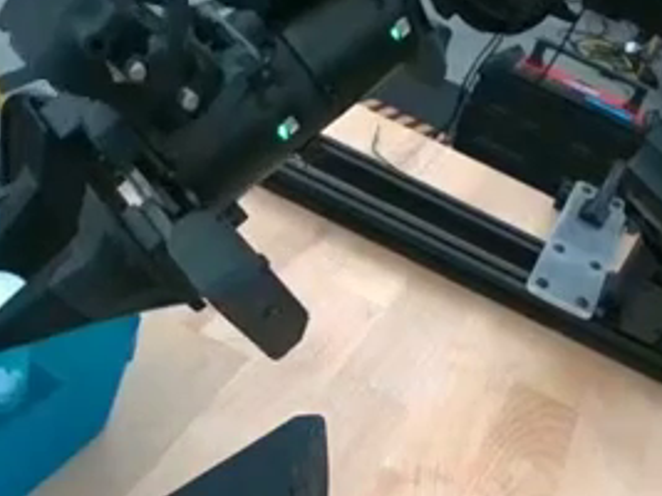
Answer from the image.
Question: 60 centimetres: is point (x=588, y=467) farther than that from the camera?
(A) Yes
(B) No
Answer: B

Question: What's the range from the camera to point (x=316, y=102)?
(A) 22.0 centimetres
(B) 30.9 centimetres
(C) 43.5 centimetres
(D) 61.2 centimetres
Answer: B

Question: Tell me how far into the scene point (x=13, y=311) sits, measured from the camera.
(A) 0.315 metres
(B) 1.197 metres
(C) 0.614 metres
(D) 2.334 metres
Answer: A

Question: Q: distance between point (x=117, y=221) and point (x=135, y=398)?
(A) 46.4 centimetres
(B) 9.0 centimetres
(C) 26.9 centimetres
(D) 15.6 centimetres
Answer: D

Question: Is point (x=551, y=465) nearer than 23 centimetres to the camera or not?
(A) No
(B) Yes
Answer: A

